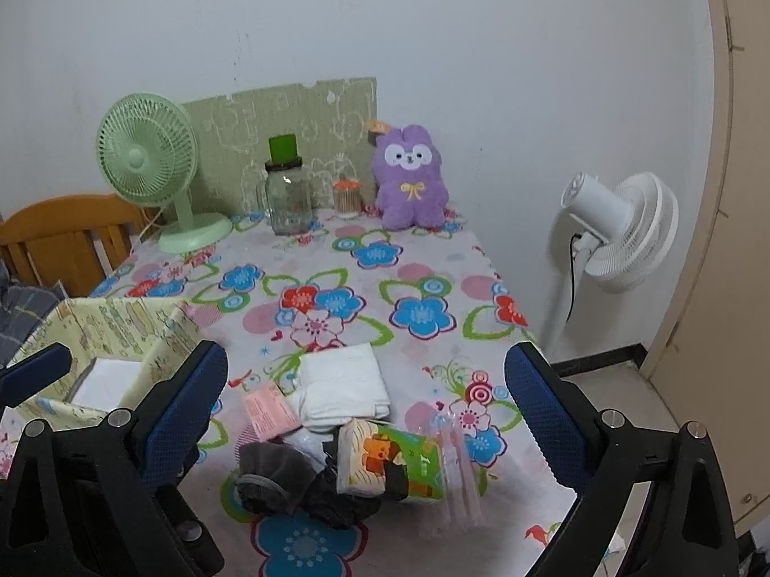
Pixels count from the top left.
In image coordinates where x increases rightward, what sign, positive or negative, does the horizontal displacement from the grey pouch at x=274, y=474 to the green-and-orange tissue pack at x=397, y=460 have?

Positive

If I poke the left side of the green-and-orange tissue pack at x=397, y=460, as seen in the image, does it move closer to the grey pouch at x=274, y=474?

No

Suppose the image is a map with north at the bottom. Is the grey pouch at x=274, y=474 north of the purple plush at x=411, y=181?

Yes

